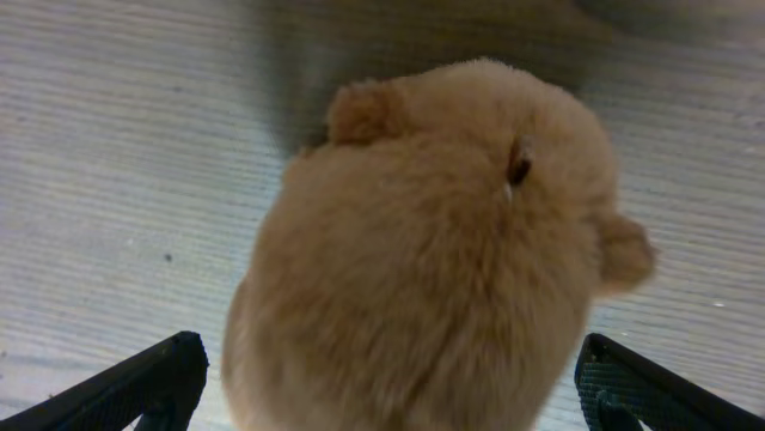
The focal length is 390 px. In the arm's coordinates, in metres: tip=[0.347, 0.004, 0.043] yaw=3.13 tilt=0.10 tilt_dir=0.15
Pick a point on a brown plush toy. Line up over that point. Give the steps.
Brown plush toy: pixel (447, 240)
Spot straight below the gripper: (399, 239)
Error right in the image ≈ 0.012 m
Error up in the image ≈ 0.041 m
Image right, in the arm's axes = (cos(yaw), sin(yaw)) = (cos(3.13), sin(3.13)) = (-1.000, 0.012)
Image up, in the arm's axes = (-sin(yaw), cos(yaw)) = (-0.012, -1.000)
Move = error right × image right + error up × image up = 0.012 × (-1.000, 0.012) + 0.041 × (-0.012, -1.000) = (-0.012, -0.041) m
Target = tip + move = (0.347, 0.004) + (-0.012, -0.041) = (0.335, -0.037) m
Distance to move = √((-0.012)² + (-0.041)²) = 0.043 m
Lined up already (within 0.02 m)? 0.043 ≥ 0.02, so no
